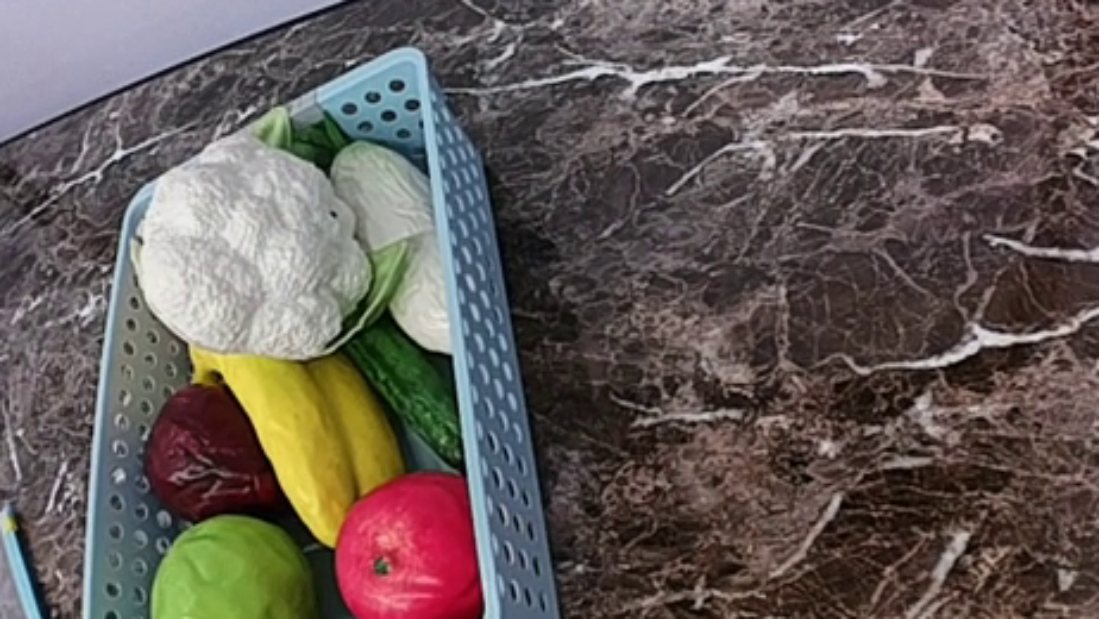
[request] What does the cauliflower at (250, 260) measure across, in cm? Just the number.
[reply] 10.6
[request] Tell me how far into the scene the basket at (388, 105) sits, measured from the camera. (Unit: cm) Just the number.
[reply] 42.5
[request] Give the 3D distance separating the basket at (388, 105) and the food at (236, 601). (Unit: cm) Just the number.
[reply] 25.8
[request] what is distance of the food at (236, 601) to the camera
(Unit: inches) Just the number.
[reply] 12.1
